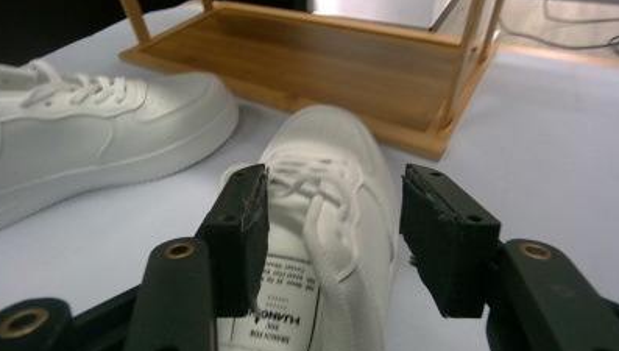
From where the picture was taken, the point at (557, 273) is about 6.1 cm away.
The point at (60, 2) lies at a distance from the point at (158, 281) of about 144.4 cm.
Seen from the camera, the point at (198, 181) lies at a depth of 30.3 cm.
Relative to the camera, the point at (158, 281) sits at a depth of 6.0 cm.
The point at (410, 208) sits 9.5 cm from the camera.
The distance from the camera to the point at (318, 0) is 206.0 cm.
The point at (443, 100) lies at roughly 35.0 cm from the camera.
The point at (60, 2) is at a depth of 110.3 cm.
